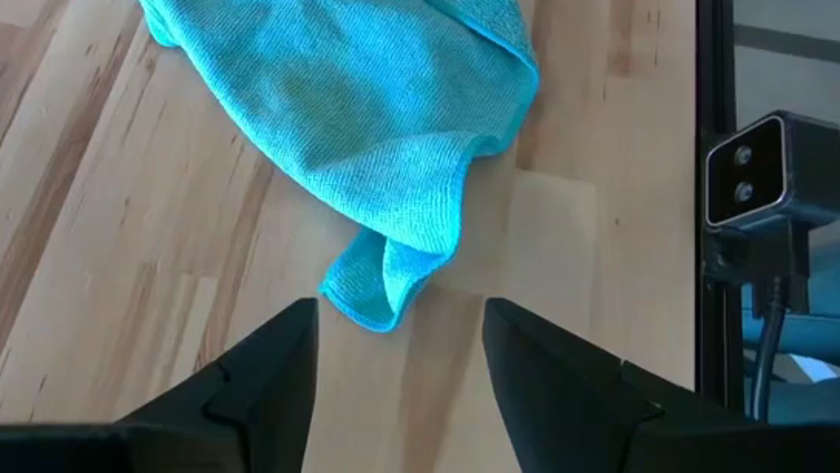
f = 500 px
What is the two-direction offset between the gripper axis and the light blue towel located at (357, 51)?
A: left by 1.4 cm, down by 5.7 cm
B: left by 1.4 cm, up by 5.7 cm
B
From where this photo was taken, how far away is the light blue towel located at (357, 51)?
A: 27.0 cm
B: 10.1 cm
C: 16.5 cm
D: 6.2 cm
A
